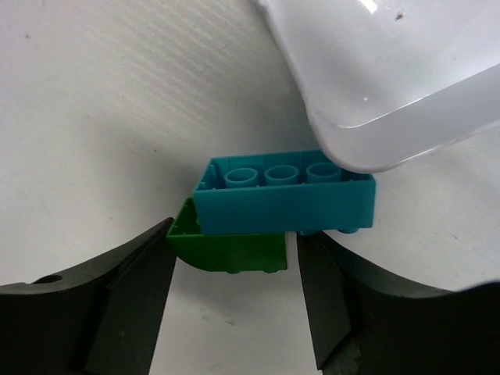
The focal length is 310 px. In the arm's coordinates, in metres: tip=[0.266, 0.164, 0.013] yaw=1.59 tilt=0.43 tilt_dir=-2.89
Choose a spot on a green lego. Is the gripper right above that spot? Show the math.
Green lego: pixel (252, 251)
Going straight down, the gripper lands at: (237, 226)
Error right in the picture ≈ 0.010 m
Error up in the picture ≈ 0.008 m (measured in the arm's xy plane; from this camera angle, the point appears below the landing spot)
Picture right, in the arm's axes = (cos(yaw), sin(yaw)) = (cos(1.59), sin(1.59)) = (-0.019, 1.000)
Picture up, in the arm's axes = (-sin(yaw), cos(yaw)) = (-1.000, -0.019)
Move = error right * picture right + error up * picture up = 0.010 * (-0.019, 1.000) + 0.008 * (-1.000, -0.019) = (-0.008, 0.010) m
Target = tip + move = (0.266, 0.164) + (-0.008, 0.010) = (0.258, 0.174) m
Length of the move = sqrt((-0.008)^2 + 0.010^2) = 0.013 m
Lined up (within 0.02 m)? 0.013 < 0.02, so yes
